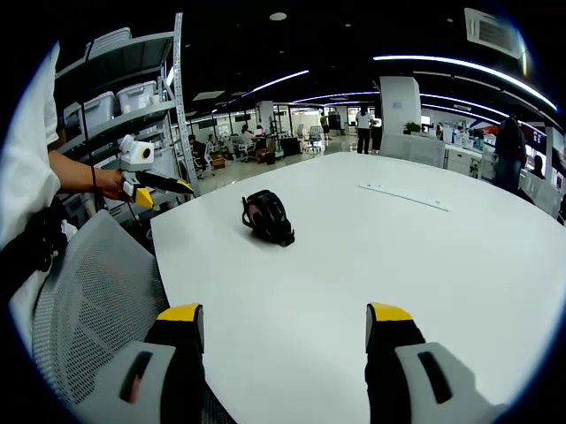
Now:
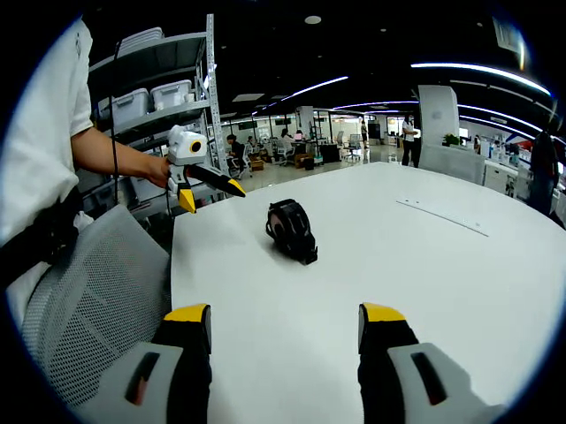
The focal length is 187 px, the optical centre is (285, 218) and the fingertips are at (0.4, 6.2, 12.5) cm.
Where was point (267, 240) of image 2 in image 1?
[245, 229]
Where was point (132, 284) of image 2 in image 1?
[123, 287]
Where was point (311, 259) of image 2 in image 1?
[289, 241]
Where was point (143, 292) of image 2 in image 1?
[137, 294]
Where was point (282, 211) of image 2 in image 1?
[260, 201]
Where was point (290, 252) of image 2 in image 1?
[269, 236]
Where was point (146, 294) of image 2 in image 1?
[139, 295]
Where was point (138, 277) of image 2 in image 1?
[128, 280]
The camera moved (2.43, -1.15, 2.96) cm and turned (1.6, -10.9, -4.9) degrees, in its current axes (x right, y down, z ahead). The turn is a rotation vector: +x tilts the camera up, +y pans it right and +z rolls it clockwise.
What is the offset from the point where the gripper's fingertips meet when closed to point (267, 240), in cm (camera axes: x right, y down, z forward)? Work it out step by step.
Match in image 1: (245, 229)
Lens distortion: small
Without the rotation = (245, 229) rotated by (-1.6, 10.9, 4.9) degrees = (280, 232)
Shift in x = 280 - 267 = 13 px
Pixels from centre = 280 - 285 = -5 px
Depth = (focal length · move right - pixels from centre · move ahead) / shift = (187 · 2.43 - (-5) · 2.96) / 13 = (454.41 - (-14.8)) / 13 = 469.21 / 13 = 36.1 cm
Right of the camera ≈ -3.6 cm
Down from the camera ≈ 4.4 cm
From the fingertips = (right, down, depth) - fingertips = (-3.6, 4.4, 36.1) - (0.4, 6.2, 12.5) = (-4.0, -1.8, 23.6) cm
If I closed now, would that point be between the fingertips? no
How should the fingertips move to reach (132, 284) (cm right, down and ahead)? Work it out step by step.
Match in image 1: (123, 287)
Lens distortion: large, but it has little effect on this depth
Without the rotation = (123, 287) rotated by (-1.6, 10.9, 4.9) degrees = (171, 273)
Shift in x = 171 - 132 = 39 px
Pixels from centre = 171 - 285 = -114 px
Depth = (focal length · move right - pixels from centre · move ahead) / shift = (187 · 2.43 - (-114) · 2.96) / 39 = (454.41 - (-337.44)) / 39 = 791.85 / 39 = 20.3 cm
Right of the camera ≈ -23.8 cm
Down from the camera ≈ 10.4 cm
From the fingertips = (right, down, depth) - fingertips = (-23.8, 10.4, 20.3) - (0.4, 6.2, 12.5) = (-24.2, 4.2, 7.8) cm
If I closed now, would that point be between the fingertips? no
